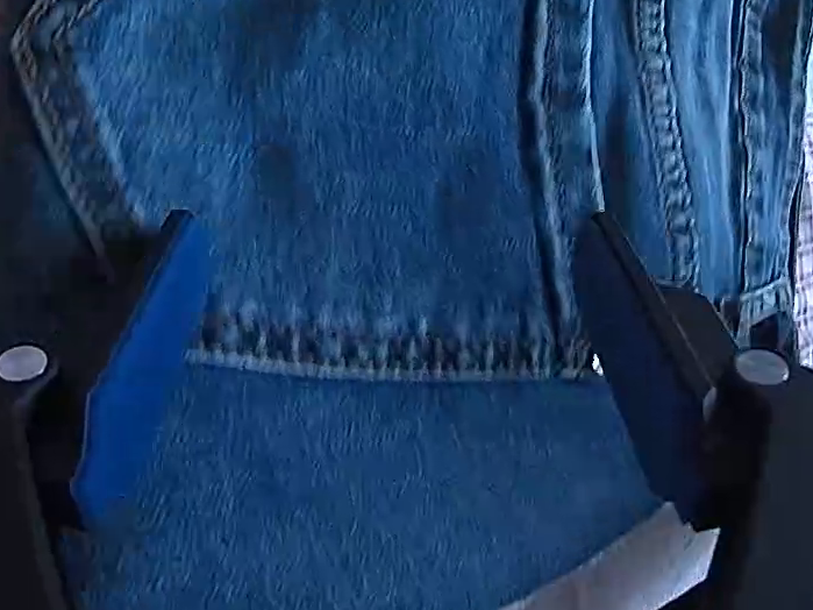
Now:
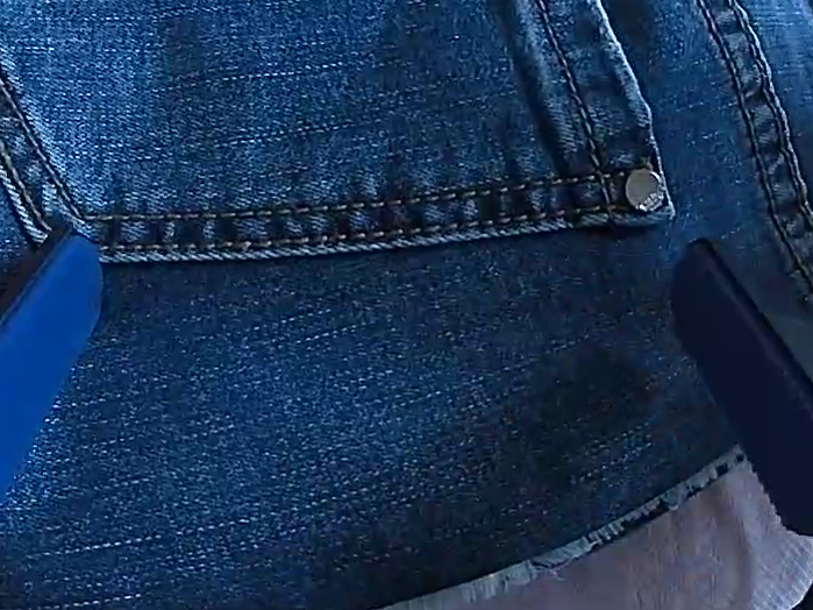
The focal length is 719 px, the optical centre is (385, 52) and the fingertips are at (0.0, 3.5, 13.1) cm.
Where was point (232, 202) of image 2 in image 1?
[314, 323]
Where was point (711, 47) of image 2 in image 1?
[665, 243]
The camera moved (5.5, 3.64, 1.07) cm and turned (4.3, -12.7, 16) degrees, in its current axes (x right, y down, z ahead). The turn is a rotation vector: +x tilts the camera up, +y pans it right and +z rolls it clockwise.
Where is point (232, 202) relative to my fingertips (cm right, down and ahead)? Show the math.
In image 1: (314, 323)
Lens distortion: small
Without the rotation = (314, 323) rotated by (-4.3, 12.7, -16) degrees = (562, 377)
Shift in x = 562 − 232 = 330 px
Pixels from centre = 562 − 385 = 177 px
Depth = (focal length × move right − pixels from centre × move ahead) / shift = (719 × 5.5 − 177 × 1.07) / 330 = (3954.5 − 189.39) / 330 = 3765.11 / 330 = 11.4 cm
Right of the camera = (x − centre x) × depth / focal length = (232 − 385) × 11.4 / 719 = -2.4 cm
Down from the camera = (y − centre y) × depth / focal length = (202 − 52) × 11.4 / 719 = 2.4 cm
Offset = (right, down, depth) − fingertips = (-2.4, 2.4, 11.4) − (0.0, 3.5, 13.1) = (-2.4, -1.1, -1.7) cm
Between the fingers? maybe
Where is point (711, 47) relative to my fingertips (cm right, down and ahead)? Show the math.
In image 1: (665, 243)
Lens distortion: large, but it mostly cancels out here
Without the rotation = (665, 243) rotated by (-4.3, 12.7, -16) degrees = (936, 208)
Shift in x = 936 − 711 = 225 px
Pixels from centre = 936 − 385 = 551 px
Depth = (focal length × move right − pixels from centre × move ahead) / shift = (719 × 5.5 − 551 × 1.07) / 225 = (3954.5 − 589.57) / 225 = 3364.93 / 225 = 15.0 cm
Right of the camera ≈ 7.3 cm
Down from the camera ≈ -0.1 cm
Offset = (right, down, depth) − fingertips = (7.3, -0.1, 15.0) − (0.0, 3.5, 13.1) = (7.3, -3.6, 1.9) cm
Between the fingers? no
